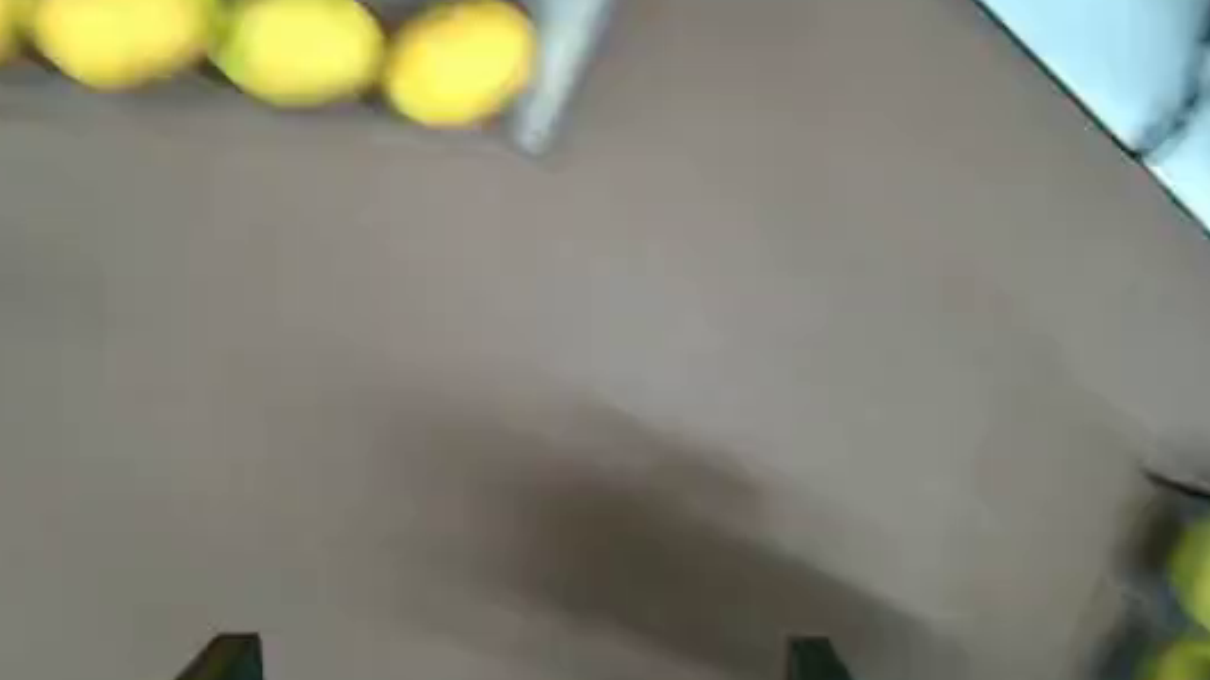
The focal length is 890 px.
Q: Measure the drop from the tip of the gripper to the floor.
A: The tips are 356 millimeters up.
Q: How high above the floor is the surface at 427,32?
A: Its height is 47 millimeters.
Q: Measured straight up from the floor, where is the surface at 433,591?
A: It's 0 millimeters up.
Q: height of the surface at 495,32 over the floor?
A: It's 50 millimeters up.
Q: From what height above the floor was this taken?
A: It's 492 millimeters up.
